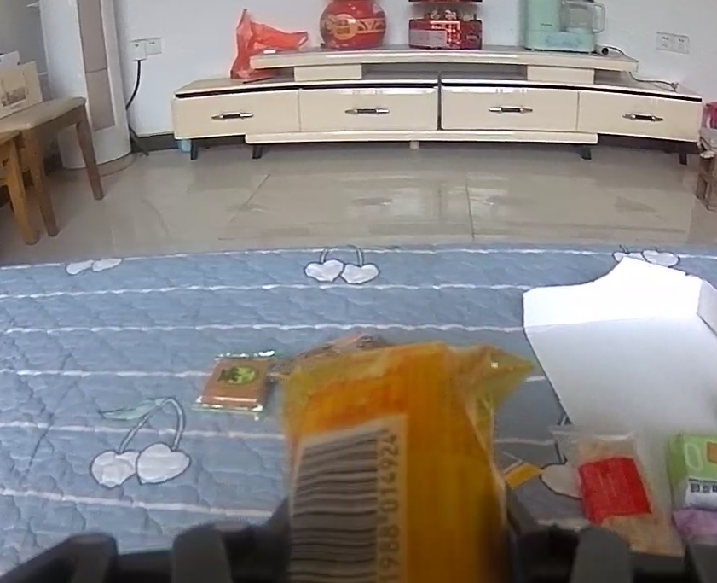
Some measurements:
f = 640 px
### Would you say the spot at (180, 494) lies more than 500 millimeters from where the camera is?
No.

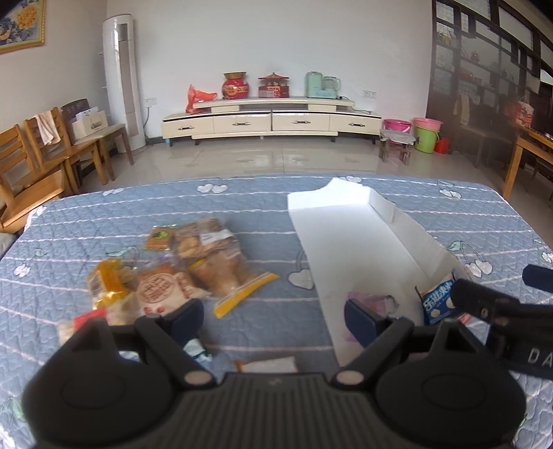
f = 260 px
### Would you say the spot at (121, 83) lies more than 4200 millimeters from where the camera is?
No.

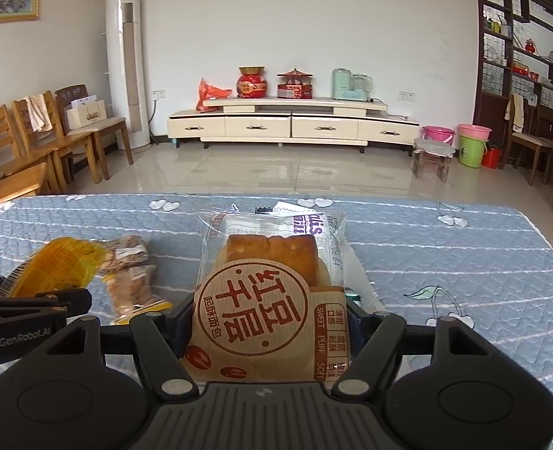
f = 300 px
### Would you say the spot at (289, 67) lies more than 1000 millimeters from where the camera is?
Yes.

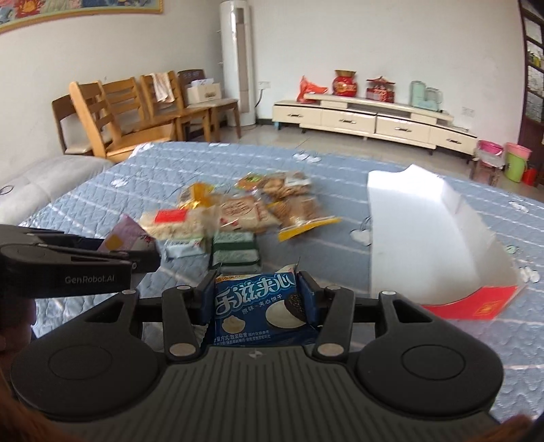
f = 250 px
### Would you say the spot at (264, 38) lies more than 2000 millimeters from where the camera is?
Yes.

